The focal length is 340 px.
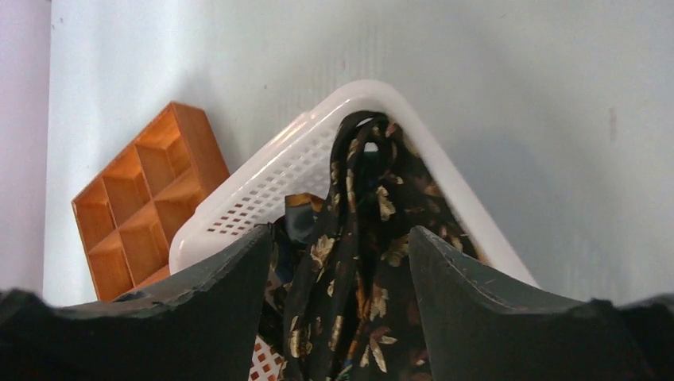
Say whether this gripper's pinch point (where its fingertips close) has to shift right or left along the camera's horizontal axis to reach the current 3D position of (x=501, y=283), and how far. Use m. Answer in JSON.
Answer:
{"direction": "right", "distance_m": 0.039}

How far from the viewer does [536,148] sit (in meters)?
0.28

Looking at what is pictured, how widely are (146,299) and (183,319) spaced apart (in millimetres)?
12

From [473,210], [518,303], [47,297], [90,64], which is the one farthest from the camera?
[47,297]

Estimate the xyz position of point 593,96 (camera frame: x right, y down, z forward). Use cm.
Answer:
(19.6, -7.3, 26.2)

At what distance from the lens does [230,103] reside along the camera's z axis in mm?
432

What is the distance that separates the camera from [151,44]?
0.51m

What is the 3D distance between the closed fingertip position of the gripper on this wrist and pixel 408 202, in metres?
0.10

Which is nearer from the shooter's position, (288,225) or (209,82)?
(288,225)

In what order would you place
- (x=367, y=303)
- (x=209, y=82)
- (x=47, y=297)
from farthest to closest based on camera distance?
(x=47, y=297) → (x=209, y=82) → (x=367, y=303)

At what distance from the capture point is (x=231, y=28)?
1.426ft

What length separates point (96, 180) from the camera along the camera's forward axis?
479 millimetres

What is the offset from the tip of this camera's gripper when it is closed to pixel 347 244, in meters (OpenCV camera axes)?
(0.006, 0.021, 0.098)

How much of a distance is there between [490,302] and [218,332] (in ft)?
0.21

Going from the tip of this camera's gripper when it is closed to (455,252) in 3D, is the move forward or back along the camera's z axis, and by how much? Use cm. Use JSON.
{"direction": "back", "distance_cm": 4.3}

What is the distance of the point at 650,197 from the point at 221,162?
41.9 centimetres

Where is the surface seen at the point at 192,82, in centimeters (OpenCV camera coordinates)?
(-20.1, -14.9, 46.4)

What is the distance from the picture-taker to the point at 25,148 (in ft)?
2.16

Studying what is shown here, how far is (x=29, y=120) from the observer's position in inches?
26.10

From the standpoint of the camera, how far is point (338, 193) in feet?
0.80

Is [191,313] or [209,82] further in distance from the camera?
[209,82]

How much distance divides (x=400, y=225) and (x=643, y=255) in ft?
0.58

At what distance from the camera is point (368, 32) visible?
0.35 m

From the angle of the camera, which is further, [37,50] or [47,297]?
[37,50]

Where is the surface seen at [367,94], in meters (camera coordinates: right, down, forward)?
(0.019, -0.066, 0.233)

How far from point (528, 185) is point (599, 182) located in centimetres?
4.8

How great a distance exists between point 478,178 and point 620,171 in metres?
0.10
